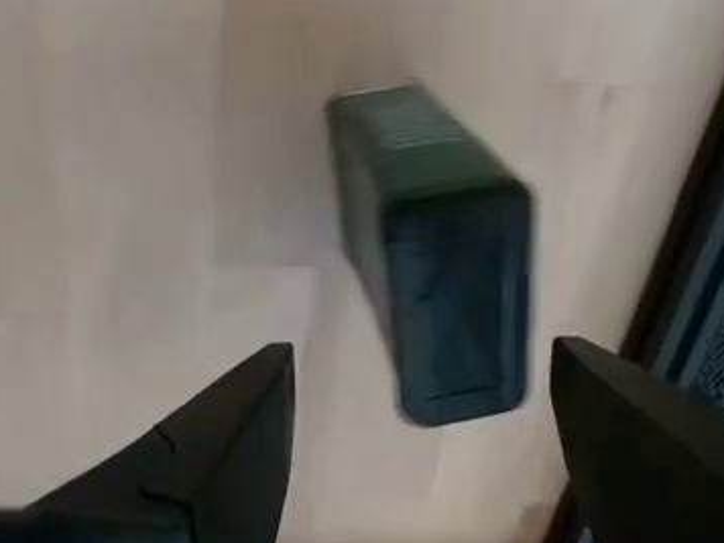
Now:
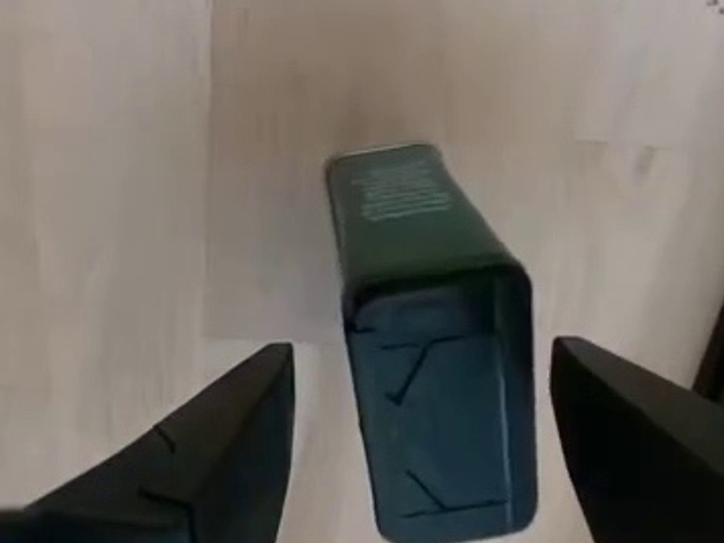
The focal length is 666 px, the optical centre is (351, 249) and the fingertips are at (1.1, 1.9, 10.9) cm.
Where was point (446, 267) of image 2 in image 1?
[465, 186]
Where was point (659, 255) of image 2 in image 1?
[616, 185]
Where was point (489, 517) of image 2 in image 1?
[486, 399]
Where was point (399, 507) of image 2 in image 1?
[421, 392]
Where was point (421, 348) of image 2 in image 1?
[443, 254]
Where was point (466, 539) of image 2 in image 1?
[470, 418]
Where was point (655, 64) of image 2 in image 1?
[621, 13]
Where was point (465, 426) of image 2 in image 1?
[475, 321]
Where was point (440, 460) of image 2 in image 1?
[453, 351]
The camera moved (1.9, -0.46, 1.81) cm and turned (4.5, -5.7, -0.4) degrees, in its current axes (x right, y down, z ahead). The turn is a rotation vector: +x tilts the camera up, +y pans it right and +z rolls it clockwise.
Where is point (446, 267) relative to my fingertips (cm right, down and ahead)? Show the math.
Match in image 1: (465, 186)
Lens distortion: small
Corrected for the turn = (465, 186) rotated by (-4.5, 5.7, 0.4) degrees = (534, 239)
Shift in x = 534 - 446 = 88 px
Pixels from centre = 534 - 351 = 183 px
Depth = (focal length × move right - pixels from centre × move ahead) / shift = (666 × 1.9 - 183 × 1.81) / 88 = (1265.4 - 331.23) / 88 = 934.17 / 88 = 10.6 cm
Right of the camera = (x - centre x) × depth / focal length = (446 - 351) × 10.6 / 666 = 1.5 cm
Down from the camera = (y - centre y) × depth / focal length = (267 - 249) × 10.6 / 666 = 0.3 cm
From the fingertips = (right, down, depth) - fingertips = (1.5, 0.3, 10.6) - (1.1, 1.9, 10.9) = (0.4, -1.6, -0.3) cm
Would closing now pinch that exact spot? maybe
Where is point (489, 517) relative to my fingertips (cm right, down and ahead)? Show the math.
Match in image 1: (486, 399)
Lens distortion: small
Corrected for the turn = (486, 399) rotated by (-4.5, 5.7, 0.4) degrees = (559, 461)
Shift in x = 559 - 489 = 70 px
Pixels from centre = 559 - 351 = 208 px
Depth = (focal length × move right - pixels from centre × move ahead) / shift = (666 × 1.9 - 208 × 1.81) / 70 = (1265.4 - 376.48) / 70 = 888.92 / 70 = 12.7 cm
Right of the camera = (x - centre x) × depth / focal length = (489 - 351) × 12.7 / 666 = 2.6 cm
Down from the camera = (y - centre y) × depth / focal length = (517 - 249) × 12.7 / 666 = 5.1 cm
From the fingertips = (right, down, depth) - fingertips = (2.6, 5.1, 12.7) - (1.1, 1.9, 10.9) = (1.5, 3.2, 1.8) cm
Would closing now pinch that exact spot? no
